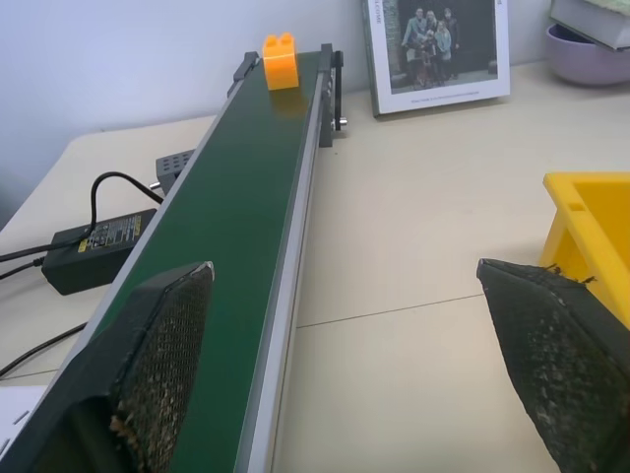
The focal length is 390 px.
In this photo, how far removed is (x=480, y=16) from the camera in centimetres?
45.0

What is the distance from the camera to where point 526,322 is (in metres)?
0.080

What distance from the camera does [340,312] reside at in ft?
0.875

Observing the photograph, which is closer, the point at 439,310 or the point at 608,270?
the point at 608,270

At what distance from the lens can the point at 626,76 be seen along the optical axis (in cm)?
44.2

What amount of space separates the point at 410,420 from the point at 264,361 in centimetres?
9.8

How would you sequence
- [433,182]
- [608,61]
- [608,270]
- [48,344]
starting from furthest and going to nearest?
1. [608,61]
2. [433,182]
3. [48,344]
4. [608,270]

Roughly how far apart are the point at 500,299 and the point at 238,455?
9.9cm

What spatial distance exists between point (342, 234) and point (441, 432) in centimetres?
17.2

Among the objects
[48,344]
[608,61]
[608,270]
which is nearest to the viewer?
[608,270]

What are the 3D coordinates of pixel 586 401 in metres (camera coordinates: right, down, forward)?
(0.045, 0.027, 0.064)

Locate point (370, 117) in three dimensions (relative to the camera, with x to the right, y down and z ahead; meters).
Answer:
(0.071, -0.153, 0.494)

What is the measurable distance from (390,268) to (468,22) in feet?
1.122

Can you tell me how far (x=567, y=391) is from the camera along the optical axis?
6.8 cm

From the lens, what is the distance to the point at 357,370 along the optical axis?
232mm

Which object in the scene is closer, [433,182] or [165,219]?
[165,219]

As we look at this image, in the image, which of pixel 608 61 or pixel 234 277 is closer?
pixel 234 277

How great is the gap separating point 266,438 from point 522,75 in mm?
581

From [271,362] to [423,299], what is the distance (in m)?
0.145

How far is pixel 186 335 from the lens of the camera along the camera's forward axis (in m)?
0.081

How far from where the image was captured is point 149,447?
0.062 meters

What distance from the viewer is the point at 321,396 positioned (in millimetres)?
221

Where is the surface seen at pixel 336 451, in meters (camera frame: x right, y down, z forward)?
(0.011, 0.109, 0.197)
